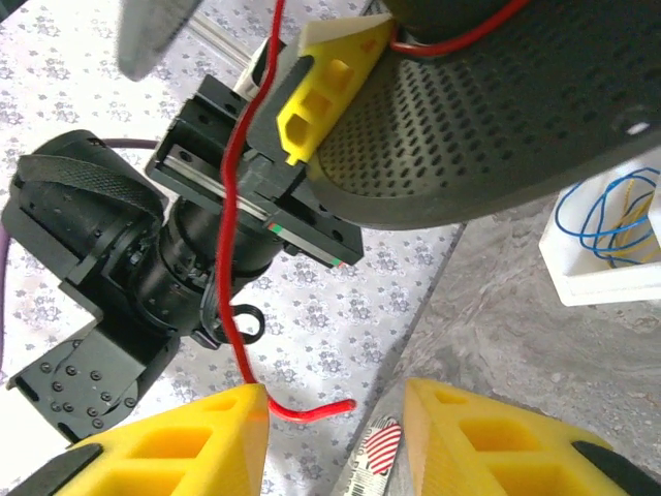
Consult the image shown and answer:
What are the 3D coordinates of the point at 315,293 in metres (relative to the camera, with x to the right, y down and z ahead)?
(-0.032, 0.088, 0.780)

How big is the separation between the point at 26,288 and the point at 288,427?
49.4 centimetres

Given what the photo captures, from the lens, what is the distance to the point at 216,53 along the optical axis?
2.679ft

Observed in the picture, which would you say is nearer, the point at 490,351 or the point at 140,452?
the point at 140,452

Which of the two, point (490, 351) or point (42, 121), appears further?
point (42, 121)

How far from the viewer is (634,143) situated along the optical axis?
0.058 meters

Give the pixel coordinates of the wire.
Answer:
(220, 238)

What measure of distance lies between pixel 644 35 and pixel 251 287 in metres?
0.719

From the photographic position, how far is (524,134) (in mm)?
76

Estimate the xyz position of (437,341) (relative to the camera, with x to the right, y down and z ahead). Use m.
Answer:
(0.170, 0.150, 0.649)

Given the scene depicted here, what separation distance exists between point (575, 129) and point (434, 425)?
0.056 metres

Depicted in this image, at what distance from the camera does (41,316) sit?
0.645 m

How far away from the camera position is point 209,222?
0.607 feet

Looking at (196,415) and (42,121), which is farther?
(42,121)

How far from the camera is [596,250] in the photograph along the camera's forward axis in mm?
386

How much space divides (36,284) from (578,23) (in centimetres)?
78.8

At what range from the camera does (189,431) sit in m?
0.071

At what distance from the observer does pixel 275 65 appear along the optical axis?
168 millimetres
